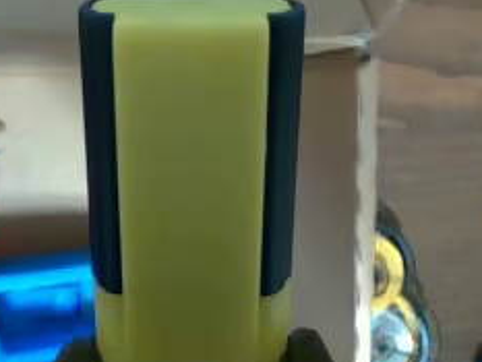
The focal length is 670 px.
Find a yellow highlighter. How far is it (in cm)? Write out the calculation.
Location: (187, 56)
Opposite edges: (94, 252), (288, 252)
Span in pixels = 288 - 94 = 194 px
True span ≈ 2.2 cm
Distance from the camera = focal length × true span / span in pixels = 670 × 2.2 / 194 = 7.6 cm
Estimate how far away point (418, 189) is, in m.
0.258
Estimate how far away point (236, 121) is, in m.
0.072
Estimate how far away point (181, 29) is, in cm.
7.0
